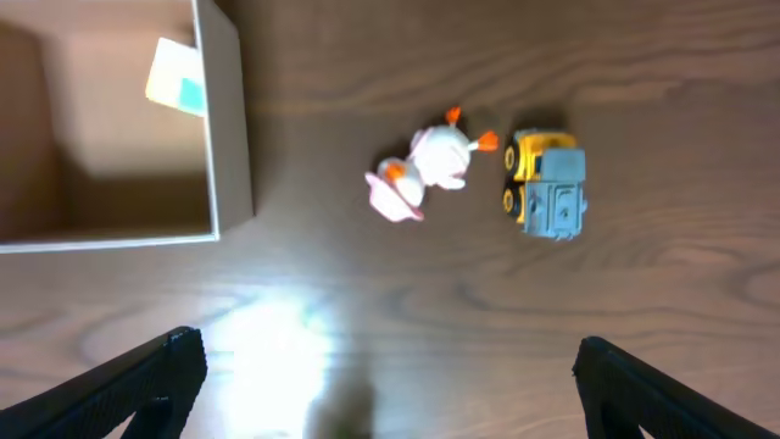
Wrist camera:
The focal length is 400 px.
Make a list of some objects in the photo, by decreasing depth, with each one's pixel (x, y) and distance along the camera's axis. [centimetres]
open box: [87, 161]; 38.0 cm
white plush duck toy: [440, 155]; 35.4 cm
yellow blue toy truck: [546, 170]; 34.3 cm
white teal packet: [176, 78]; 32.5 cm

